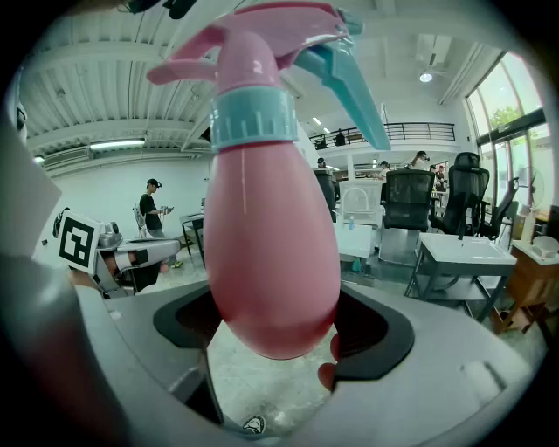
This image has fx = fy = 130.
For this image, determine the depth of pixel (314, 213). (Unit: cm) Pixel (314, 213) lies at roughly 7cm from the camera.
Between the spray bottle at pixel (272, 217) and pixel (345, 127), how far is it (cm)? The direct distance between pixel (345, 127) and the spray bottle at pixel (272, 217) works out to 749cm.
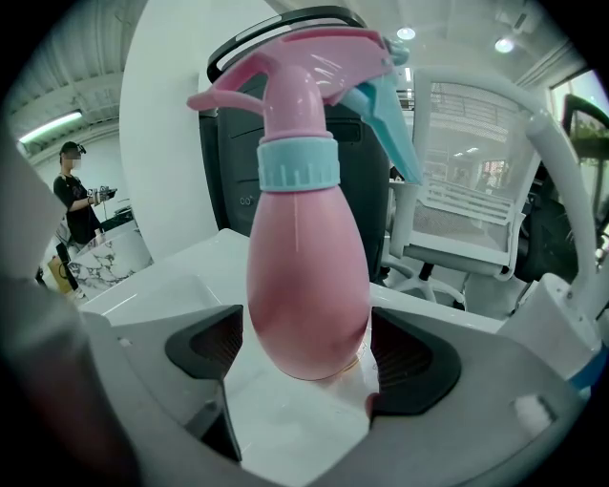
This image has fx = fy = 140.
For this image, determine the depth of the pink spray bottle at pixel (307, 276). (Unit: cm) The pink spray bottle at pixel (307, 276) lies at roughly 5cm from the camera.
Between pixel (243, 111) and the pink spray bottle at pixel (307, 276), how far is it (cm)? The direct distance between the pink spray bottle at pixel (307, 276) and pixel (243, 111) works out to 46cm.
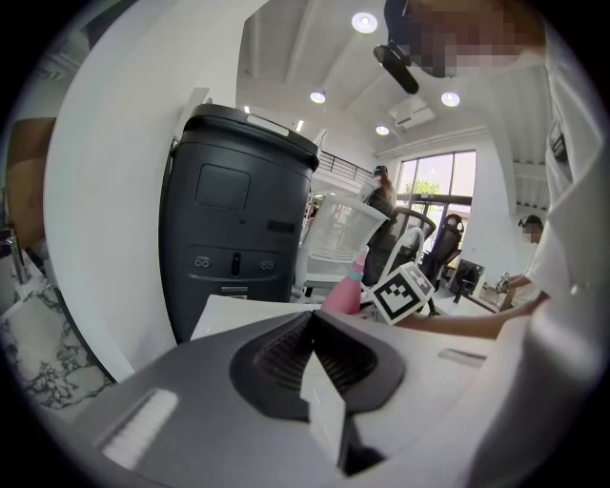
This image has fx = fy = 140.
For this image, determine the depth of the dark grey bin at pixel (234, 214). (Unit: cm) The dark grey bin at pixel (234, 214) lies at roughly 43cm from the camera.
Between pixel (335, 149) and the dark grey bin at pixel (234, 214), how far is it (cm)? The direct distance between the dark grey bin at pixel (234, 214) and pixel (335, 149) works out to 635cm.
